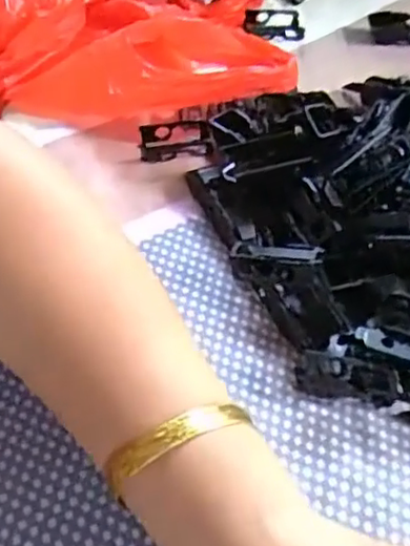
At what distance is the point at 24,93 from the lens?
365mm

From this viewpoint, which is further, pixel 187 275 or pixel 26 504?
pixel 187 275

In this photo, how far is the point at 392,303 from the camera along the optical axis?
0.302 metres

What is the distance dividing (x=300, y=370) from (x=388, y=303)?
49mm

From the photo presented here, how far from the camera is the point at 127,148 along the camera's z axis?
14.19 inches

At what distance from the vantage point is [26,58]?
38.2 cm

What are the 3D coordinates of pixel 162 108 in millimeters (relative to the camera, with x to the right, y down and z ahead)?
(-23, -89, 352)

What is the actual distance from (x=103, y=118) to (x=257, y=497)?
0.234m

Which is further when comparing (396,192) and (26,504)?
(396,192)

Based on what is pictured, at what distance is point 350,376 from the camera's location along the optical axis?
29.1 cm

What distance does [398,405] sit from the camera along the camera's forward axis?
0.292 meters

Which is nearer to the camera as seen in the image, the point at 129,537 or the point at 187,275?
the point at 129,537

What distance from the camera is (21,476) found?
25.5 centimetres

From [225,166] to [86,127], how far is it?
0.088 meters

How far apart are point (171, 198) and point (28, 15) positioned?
0.514ft

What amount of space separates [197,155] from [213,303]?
91mm

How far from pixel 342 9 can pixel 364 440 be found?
318 millimetres

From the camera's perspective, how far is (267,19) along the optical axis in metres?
0.432

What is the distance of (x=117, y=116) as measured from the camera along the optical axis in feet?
1.183

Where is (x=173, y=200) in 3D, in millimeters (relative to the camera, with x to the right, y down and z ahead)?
(-16, -38, 339)

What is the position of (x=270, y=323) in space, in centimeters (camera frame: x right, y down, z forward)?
(2.9, 2.2, 30.7)
